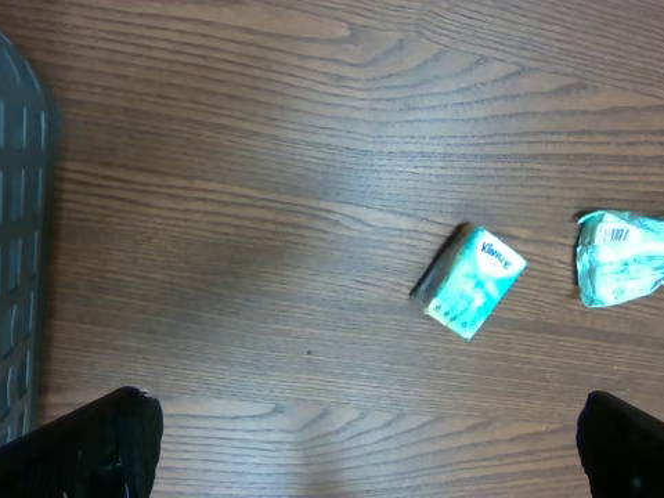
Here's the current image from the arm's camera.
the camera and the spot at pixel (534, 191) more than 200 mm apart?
Yes.

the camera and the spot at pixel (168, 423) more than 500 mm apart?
No.

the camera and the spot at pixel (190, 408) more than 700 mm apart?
No.

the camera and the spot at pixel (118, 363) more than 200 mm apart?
Yes.

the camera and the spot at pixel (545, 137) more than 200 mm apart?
Yes.

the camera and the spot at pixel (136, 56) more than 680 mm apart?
No.

